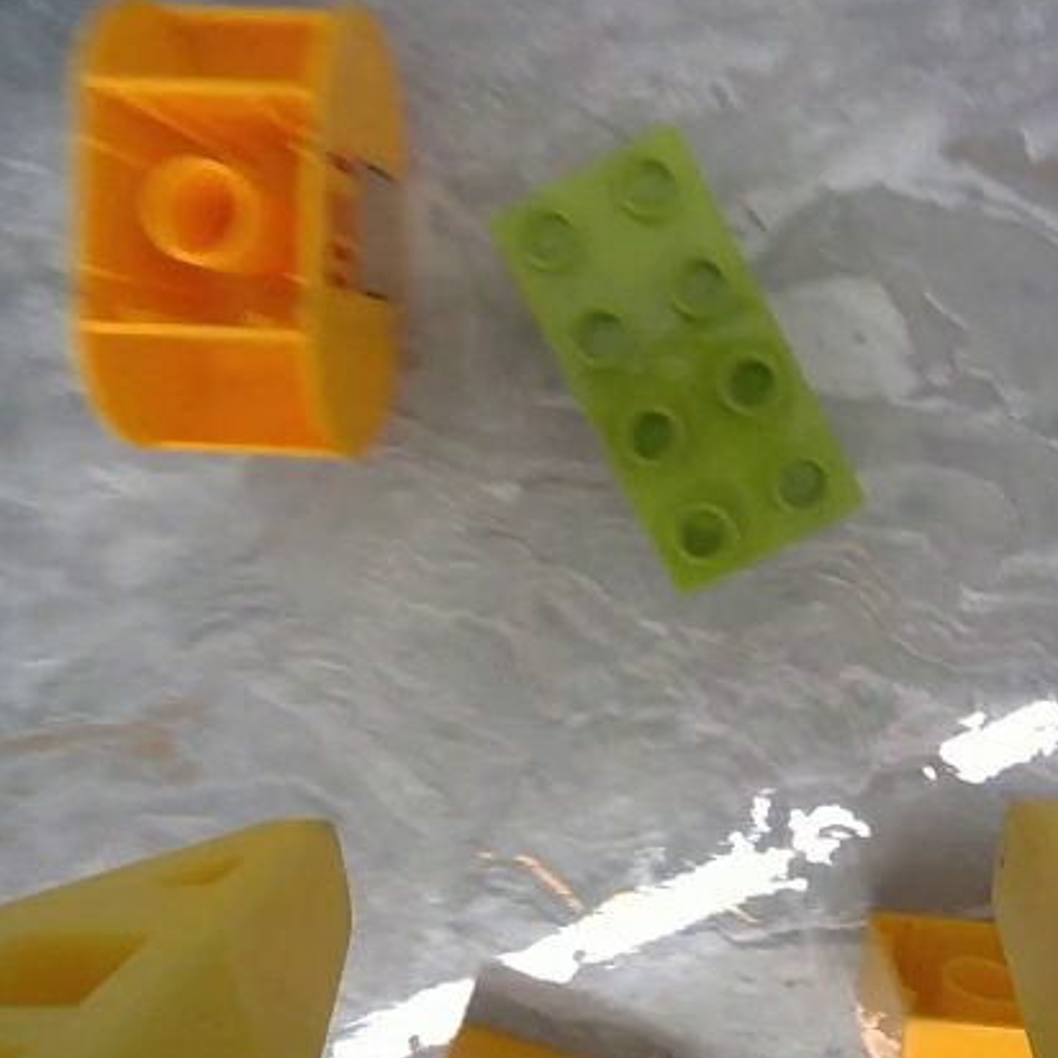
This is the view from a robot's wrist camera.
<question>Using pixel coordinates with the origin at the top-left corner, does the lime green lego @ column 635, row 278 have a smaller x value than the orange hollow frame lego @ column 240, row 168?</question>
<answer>no</answer>
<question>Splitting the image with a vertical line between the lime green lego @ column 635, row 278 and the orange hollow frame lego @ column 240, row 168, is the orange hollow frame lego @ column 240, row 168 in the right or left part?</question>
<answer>left</answer>
